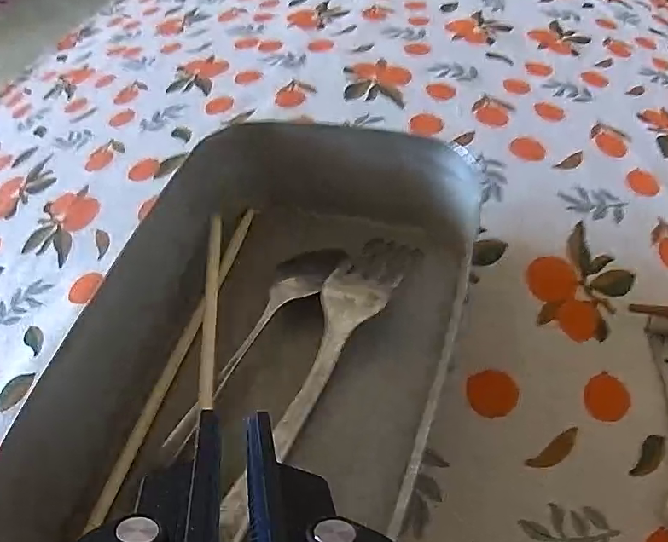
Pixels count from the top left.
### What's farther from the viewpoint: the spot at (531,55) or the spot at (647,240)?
spot at (531,55)

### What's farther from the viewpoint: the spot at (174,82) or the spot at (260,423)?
spot at (174,82)

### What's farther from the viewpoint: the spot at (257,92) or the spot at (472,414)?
spot at (257,92)

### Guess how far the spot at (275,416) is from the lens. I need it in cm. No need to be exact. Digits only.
19

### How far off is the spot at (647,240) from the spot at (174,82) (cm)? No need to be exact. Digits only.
34

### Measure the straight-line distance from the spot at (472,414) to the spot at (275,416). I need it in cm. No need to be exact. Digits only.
7

